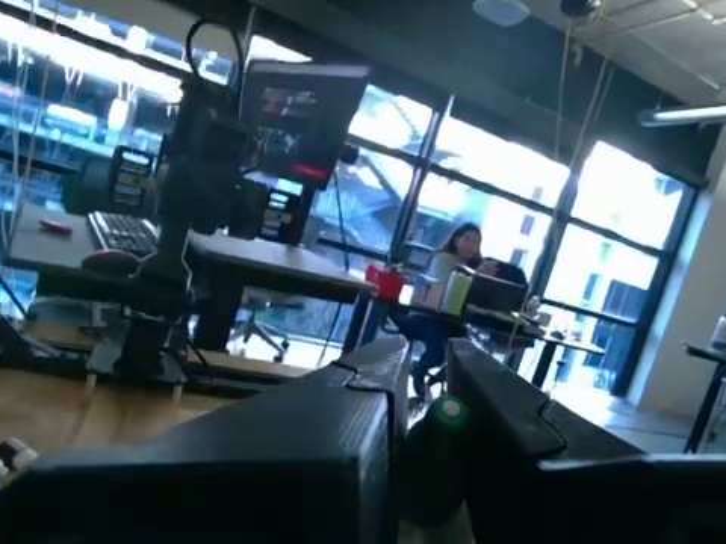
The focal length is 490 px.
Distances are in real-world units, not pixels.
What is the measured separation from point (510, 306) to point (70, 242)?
237.0 centimetres

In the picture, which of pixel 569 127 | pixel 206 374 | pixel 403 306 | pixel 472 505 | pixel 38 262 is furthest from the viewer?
pixel 569 127

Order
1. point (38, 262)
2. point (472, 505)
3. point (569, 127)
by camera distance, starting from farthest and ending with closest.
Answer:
1. point (569, 127)
2. point (38, 262)
3. point (472, 505)

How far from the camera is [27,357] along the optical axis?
0.630m

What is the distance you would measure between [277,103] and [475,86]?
2742 millimetres

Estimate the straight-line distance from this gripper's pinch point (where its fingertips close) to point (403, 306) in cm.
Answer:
237.6

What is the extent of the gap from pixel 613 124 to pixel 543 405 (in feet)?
15.286

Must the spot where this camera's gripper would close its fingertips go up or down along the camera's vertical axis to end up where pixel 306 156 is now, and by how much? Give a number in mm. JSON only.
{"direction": "up", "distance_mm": 300}

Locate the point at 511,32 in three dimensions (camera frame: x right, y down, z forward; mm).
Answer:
(1126, -1808, 3622)

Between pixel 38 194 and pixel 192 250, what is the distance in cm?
266.4

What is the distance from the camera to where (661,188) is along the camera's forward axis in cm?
441.4

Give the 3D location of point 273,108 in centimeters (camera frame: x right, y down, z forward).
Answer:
(-23.7, -43.7, 131.0)

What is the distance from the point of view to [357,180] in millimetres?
3592

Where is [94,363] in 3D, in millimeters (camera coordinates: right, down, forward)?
(-350, 120, 652)

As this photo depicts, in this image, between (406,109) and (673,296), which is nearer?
(406,109)

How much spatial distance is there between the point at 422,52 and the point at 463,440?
149.02 inches

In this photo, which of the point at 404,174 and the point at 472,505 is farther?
the point at 404,174

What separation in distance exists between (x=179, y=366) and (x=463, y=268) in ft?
6.892

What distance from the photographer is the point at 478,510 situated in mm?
79

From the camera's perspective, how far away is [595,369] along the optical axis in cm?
462.4

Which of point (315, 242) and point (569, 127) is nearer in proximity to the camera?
point (315, 242)

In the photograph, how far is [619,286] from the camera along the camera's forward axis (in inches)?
177.18

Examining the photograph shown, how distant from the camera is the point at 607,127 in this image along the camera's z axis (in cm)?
402.3

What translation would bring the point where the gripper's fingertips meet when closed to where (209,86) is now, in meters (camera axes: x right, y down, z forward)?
(-0.180, -0.218, 0.424)

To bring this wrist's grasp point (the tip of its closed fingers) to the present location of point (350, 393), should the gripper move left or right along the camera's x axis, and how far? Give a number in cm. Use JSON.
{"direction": "left", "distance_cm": 1.7}

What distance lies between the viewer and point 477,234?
3.214 meters

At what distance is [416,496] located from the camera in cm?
8.4
